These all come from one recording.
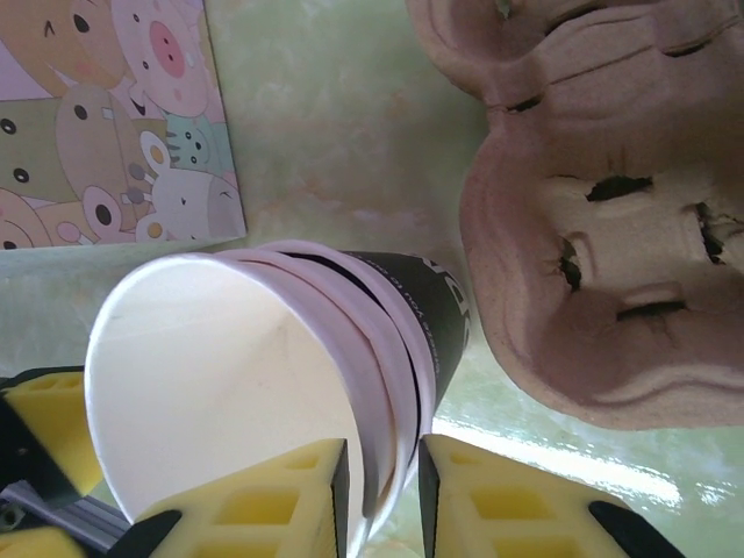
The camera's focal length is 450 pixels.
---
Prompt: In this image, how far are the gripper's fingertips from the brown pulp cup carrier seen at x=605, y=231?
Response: Estimated at 0.127 m.

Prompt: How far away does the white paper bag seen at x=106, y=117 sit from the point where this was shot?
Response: 0.196 m.

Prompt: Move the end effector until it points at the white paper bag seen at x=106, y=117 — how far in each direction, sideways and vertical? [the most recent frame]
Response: 0.120 m to the left and 0.054 m up should do it.

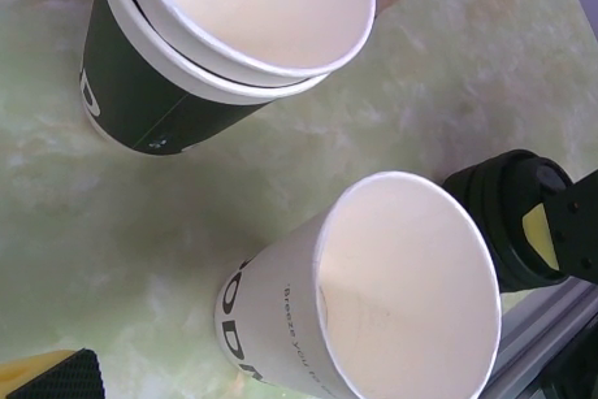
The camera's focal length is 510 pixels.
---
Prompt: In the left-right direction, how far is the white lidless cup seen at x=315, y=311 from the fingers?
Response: 0.010 m to the left to line up with the white lidless cup seen at x=315, y=311.

